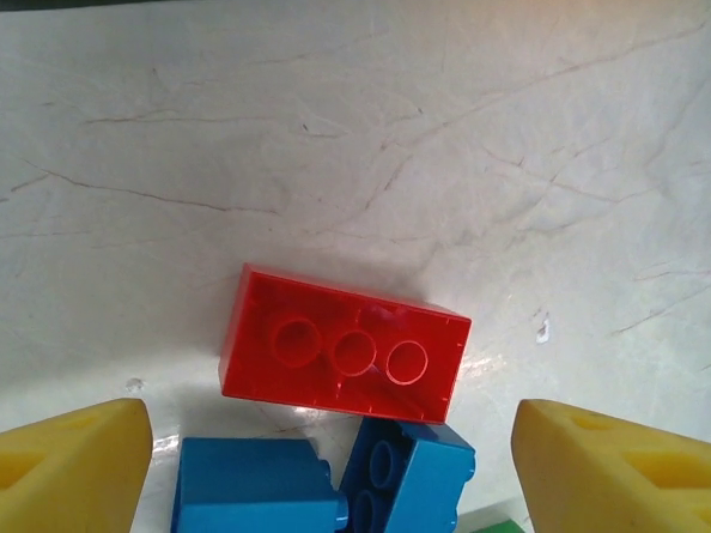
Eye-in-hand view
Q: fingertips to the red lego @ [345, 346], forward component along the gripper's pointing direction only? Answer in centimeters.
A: Roughly 3.3 cm.
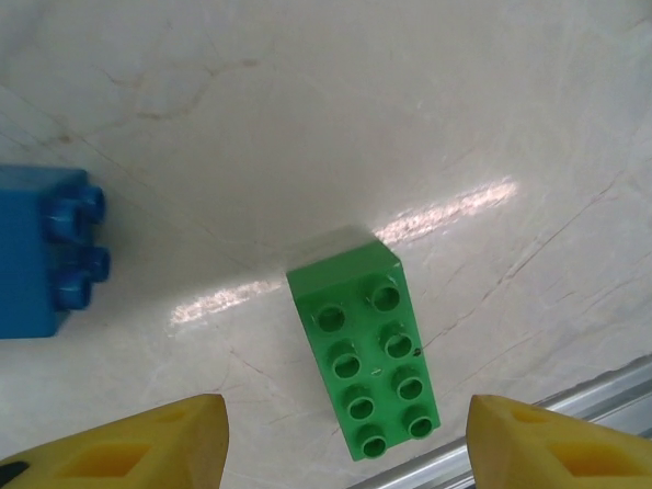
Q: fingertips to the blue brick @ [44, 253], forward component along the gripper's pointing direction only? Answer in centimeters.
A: Roughly 1.0 cm.
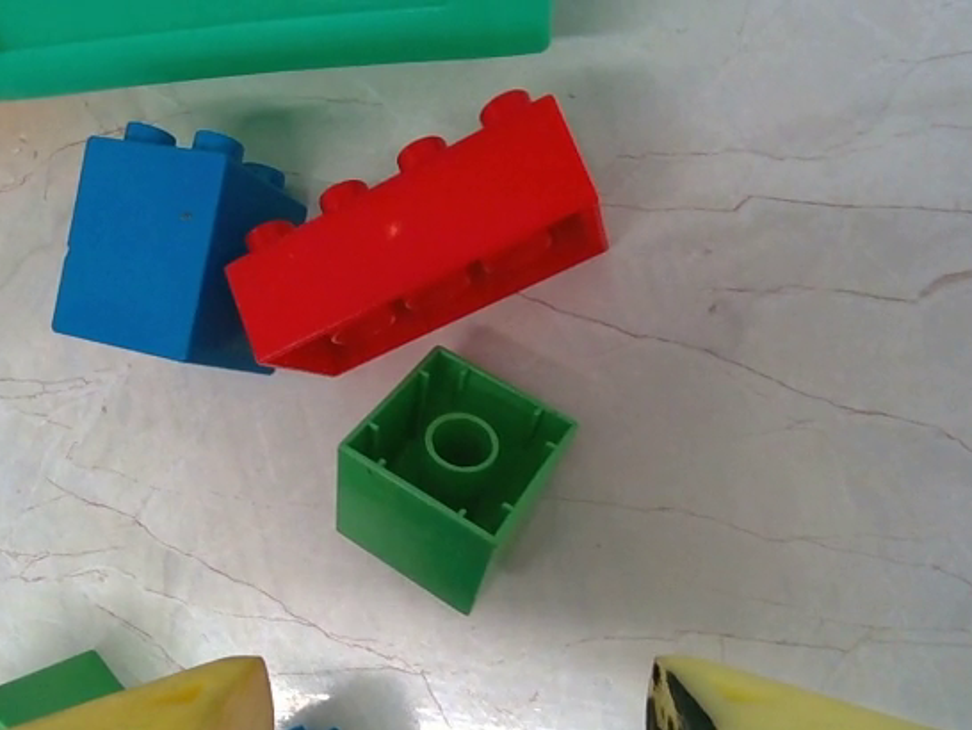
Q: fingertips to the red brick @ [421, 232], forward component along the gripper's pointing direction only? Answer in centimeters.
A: Roughly 4.8 cm.
